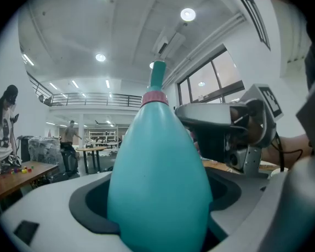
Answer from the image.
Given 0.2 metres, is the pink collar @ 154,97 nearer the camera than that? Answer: Yes
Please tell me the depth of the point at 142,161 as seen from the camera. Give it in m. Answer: 0.051
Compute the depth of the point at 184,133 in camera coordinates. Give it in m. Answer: 0.067
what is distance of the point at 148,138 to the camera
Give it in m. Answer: 0.060
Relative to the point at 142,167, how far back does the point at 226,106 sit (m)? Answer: 0.023
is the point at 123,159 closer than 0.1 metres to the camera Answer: Yes
